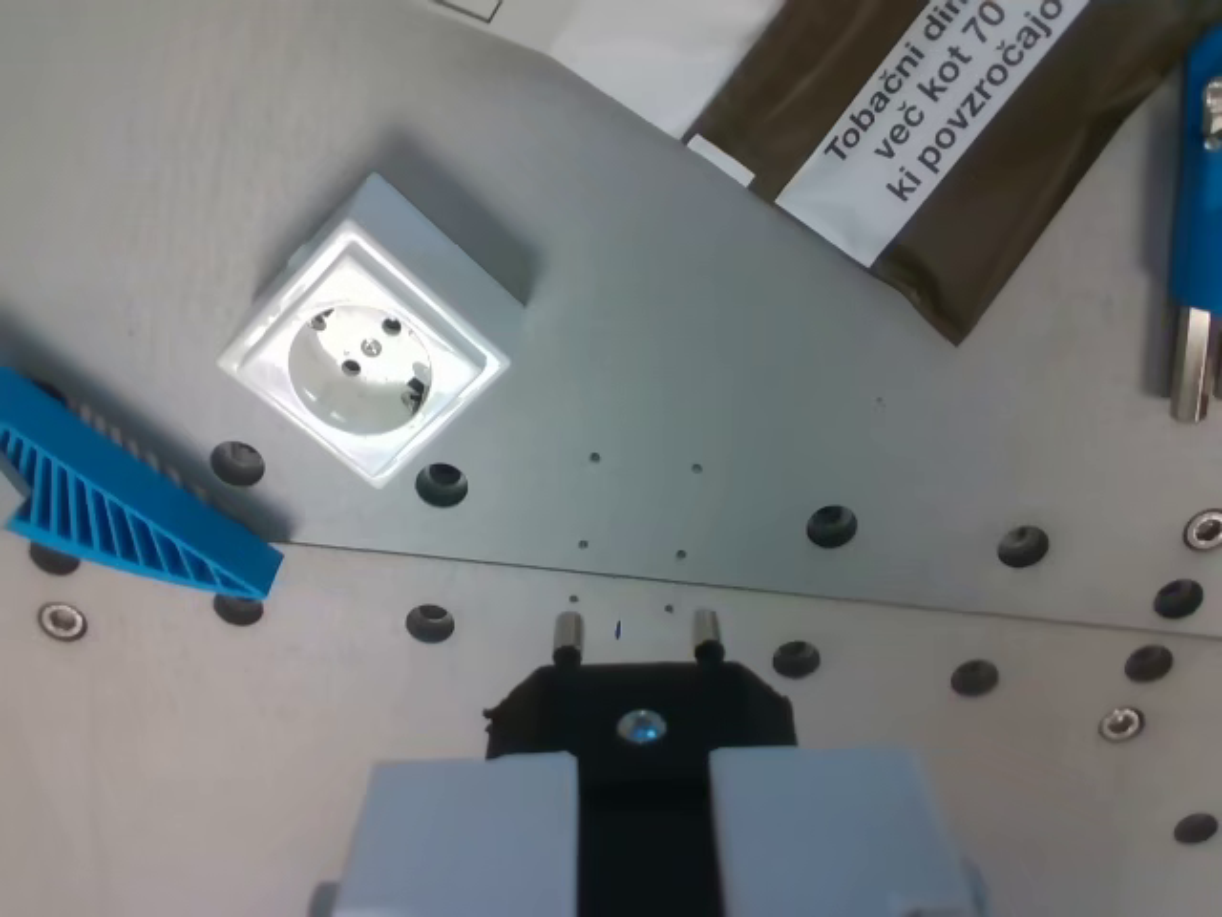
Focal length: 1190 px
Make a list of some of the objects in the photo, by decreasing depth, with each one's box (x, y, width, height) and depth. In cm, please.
1. blue tool: [0, 367, 283, 233]; 36.9 cm
2. white power socket: [220, 174, 303, 313]; 34.4 cm
3. brown tobacco pouch: [685, 0, 537, 344]; 33.6 cm

